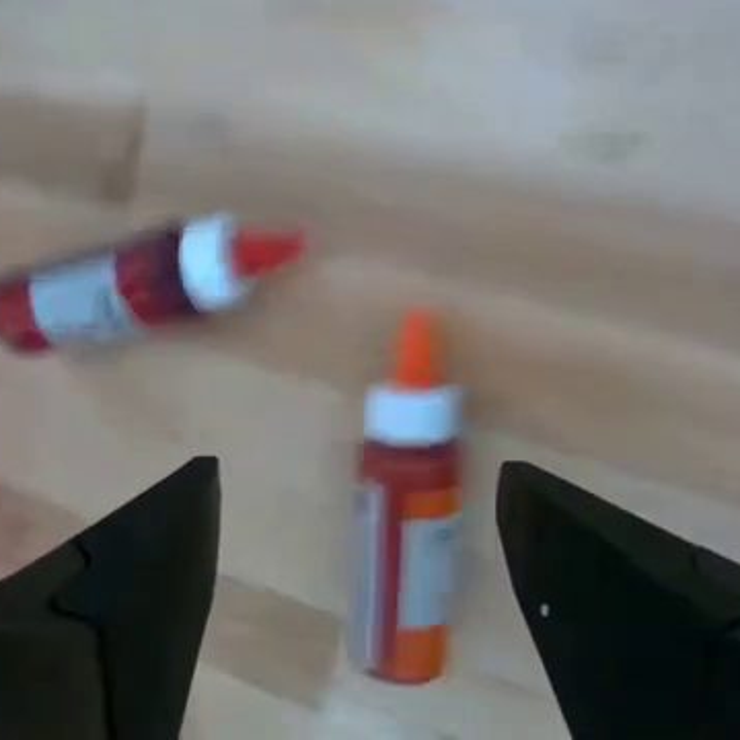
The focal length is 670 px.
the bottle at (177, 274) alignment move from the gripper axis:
5.0 centimetres to the left and 0.9 centimetres up
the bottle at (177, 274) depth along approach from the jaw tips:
11.9 centimetres
